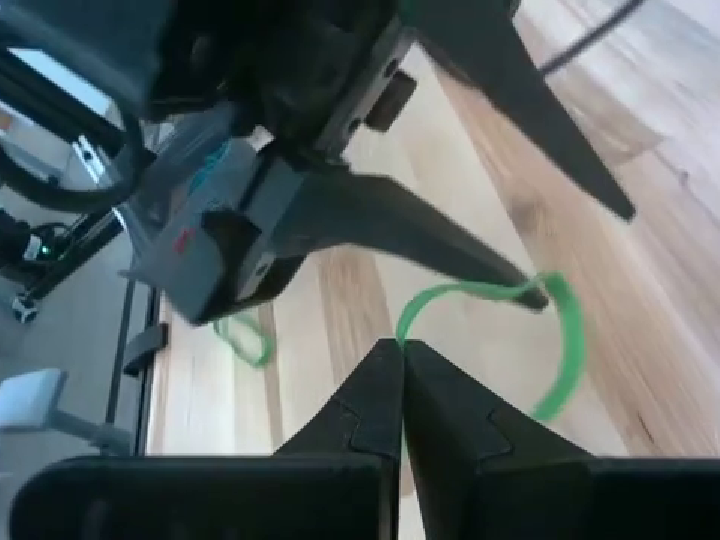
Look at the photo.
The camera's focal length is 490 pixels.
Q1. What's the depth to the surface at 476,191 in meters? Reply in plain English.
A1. Around 0.298 m.

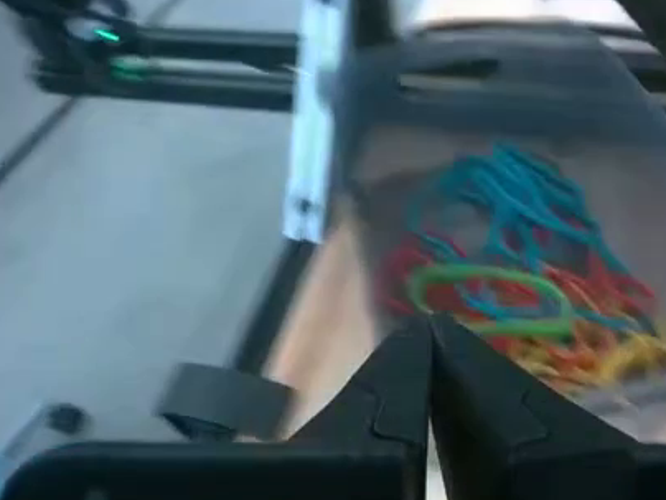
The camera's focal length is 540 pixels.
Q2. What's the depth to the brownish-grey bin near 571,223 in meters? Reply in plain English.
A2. Around 0.270 m.

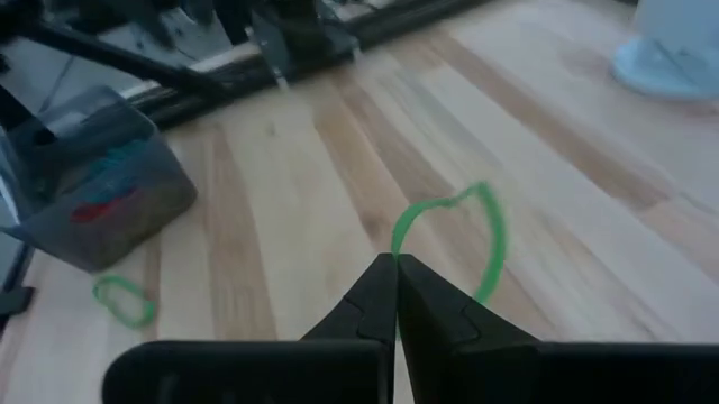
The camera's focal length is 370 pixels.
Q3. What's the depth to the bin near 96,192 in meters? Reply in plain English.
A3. Around 0.292 m.

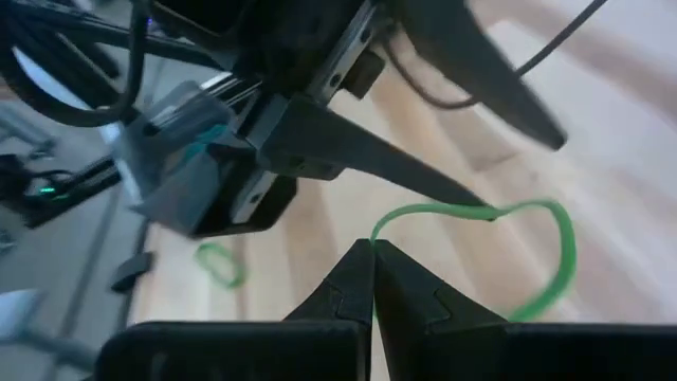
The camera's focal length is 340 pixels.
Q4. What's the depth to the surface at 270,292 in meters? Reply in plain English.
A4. Around 0.296 m.

